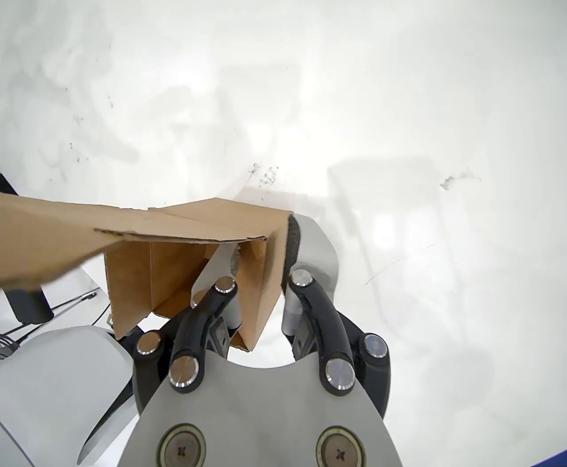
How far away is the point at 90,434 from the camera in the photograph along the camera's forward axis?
292 millimetres

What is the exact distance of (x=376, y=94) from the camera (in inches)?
5.61

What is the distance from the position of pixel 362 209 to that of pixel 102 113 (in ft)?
0.942

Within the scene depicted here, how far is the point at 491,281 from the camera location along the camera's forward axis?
143 mm

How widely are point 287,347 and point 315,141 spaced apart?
0.200 meters

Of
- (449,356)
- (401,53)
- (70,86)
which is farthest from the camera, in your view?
(70,86)

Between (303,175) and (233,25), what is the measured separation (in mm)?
133

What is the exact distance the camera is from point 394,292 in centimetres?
17.0

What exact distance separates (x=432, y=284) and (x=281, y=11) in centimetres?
23.8

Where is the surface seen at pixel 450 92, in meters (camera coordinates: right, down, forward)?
(0.120, -0.090, 0.127)

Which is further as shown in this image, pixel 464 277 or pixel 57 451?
pixel 57 451

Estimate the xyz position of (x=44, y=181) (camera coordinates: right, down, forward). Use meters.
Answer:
(-0.323, -0.069, 0.299)

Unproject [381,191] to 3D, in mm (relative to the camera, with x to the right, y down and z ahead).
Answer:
(85, -28, 156)

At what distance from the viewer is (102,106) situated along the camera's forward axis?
0.228 metres

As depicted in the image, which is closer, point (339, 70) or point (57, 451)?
point (339, 70)

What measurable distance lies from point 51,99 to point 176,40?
0.209 m

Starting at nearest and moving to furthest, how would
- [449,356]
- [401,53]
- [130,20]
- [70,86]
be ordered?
[401,53] → [449,356] → [130,20] → [70,86]

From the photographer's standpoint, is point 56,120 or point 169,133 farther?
point 56,120

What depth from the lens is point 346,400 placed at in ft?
0.175

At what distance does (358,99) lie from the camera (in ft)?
0.483

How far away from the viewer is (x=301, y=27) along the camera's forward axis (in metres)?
0.148

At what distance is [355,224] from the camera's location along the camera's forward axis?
0.553ft

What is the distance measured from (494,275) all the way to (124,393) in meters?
0.518
